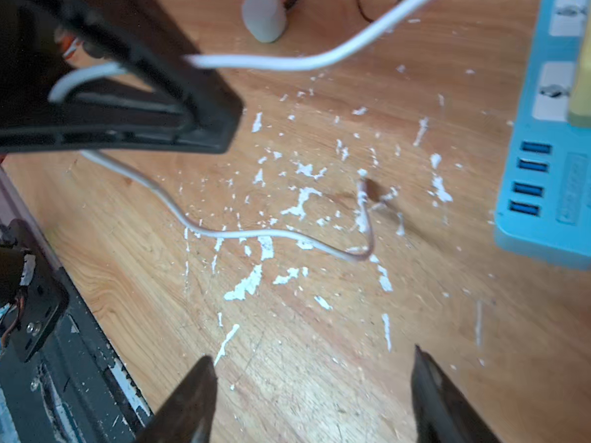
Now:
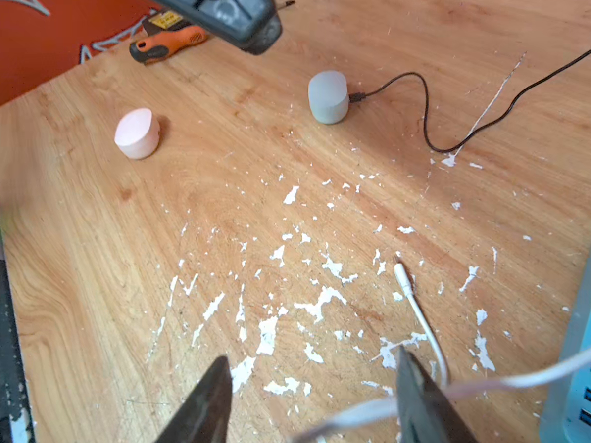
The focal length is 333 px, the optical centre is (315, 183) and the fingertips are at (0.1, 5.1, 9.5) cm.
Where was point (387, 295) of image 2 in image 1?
[354, 174]
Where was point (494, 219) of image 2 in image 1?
[437, 67]
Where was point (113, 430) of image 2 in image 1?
[177, 350]
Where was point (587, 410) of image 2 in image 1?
[516, 200]
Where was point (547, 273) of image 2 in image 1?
[490, 97]
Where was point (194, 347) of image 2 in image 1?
[215, 274]
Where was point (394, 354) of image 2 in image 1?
[367, 219]
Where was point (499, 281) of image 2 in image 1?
[448, 122]
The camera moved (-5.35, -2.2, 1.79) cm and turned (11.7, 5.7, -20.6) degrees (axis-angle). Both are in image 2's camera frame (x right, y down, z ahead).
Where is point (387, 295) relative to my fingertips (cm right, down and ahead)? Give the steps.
Same point in image 1: (354, 174)
Lens distortion: small
Corrected for the turn = (354, 174) rotated by (-11.7, -5.7, 20.6) degrees = (310, 250)
Parallax in x = 310 - 387 = -77 px
Pixels from centre = 310 - 315 = -5 px
Depth = (focal length · move right - pixels from centre · move ahead) / parallax = (333 · (-5.35) - (-5) · 1.79) / (-77) = (-1781.55 - (-8.95)) / (-77) = -1772.6 / (-77) = 23.0 cm
Right of the camera ≈ 5.0 cm
Down from the camera ≈ 7.2 cm
Offset = (right, down, depth) - fingertips = (5.0, 7.2, 23.0) - (0.1, 5.1, 9.5) = (4.9, 2.1, 13.5) cm
Between the fingers? no
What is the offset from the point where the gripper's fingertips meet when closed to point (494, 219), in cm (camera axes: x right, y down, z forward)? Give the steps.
Same point in image 1: (437, 67)
Lens distortion: small
Corrected for the turn = (437, 67) rotated by (-11.7, -5.7, 20.6) degrees = (416, 181)
Parallax in x = 416 - 494 = -78 px
Pixels from centre = 416 - 315 = 101 px
Depth = (focal length · move right - pixels from centre · move ahead) / parallax = (333 · (-5.35) - 101 · 1.79) / (-78) = (-1781.55 - 180.79) / (-78) = -1962.34 / (-78) = 25.2 cm
Right of the camera ≈ 13.7 cm
Down from the camera ≈ 2.6 cm
Offset = (right, down, depth) - fingertips = (13.7, 2.6, 25.2) - (0.1, 5.1, 9.5) = (13.6, -2.5, 15.7) cm
Between the fingers? no
